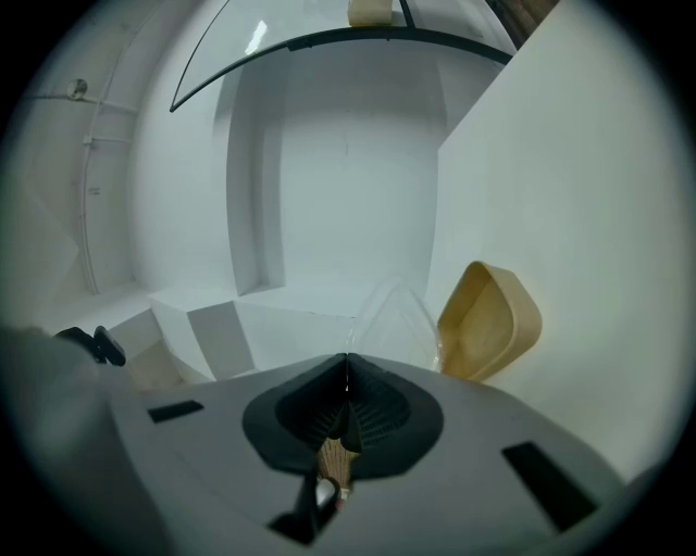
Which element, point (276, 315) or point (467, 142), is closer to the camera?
point (467, 142)

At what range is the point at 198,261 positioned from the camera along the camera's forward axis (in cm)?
61.4

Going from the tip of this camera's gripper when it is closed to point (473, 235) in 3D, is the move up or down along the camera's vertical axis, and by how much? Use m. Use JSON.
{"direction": "up", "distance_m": 0.120}

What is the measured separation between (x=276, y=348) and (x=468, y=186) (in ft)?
2.623

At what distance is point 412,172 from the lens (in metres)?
0.518

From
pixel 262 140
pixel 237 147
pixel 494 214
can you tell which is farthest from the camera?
pixel 262 140

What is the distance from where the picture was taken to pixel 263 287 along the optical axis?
0.718 metres

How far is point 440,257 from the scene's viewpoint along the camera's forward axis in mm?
359

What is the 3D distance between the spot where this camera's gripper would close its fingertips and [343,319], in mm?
429

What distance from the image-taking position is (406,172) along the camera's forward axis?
1.712ft

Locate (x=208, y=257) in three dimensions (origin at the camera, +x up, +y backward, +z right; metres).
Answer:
(0.081, -0.596, -0.623)

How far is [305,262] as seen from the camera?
691 millimetres

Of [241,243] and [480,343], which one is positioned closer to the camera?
[480,343]

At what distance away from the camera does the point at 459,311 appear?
22.3cm

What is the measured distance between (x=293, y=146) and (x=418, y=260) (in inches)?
27.13

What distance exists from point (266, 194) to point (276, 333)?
0.589m

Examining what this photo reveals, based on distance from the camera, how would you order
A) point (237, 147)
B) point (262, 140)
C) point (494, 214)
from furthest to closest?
1. point (262, 140)
2. point (237, 147)
3. point (494, 214)

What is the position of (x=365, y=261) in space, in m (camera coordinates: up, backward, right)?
(0.060, -0.647, 0.068)

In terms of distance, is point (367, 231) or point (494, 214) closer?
point (494, 214)

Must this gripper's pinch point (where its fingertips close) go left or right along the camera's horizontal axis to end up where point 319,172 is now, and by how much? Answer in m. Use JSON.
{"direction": "left", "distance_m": 0.108}

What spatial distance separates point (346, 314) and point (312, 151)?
0.634m

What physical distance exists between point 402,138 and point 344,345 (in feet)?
2.598

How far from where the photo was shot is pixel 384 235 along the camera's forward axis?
23.81 inches

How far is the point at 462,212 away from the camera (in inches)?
10.18

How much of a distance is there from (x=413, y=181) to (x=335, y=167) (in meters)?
0.297

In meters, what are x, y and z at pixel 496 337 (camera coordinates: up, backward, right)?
(-0.074, -0.152, 0.178)

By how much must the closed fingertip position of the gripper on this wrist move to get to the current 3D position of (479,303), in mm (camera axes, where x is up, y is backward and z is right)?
(14, -89, 192)
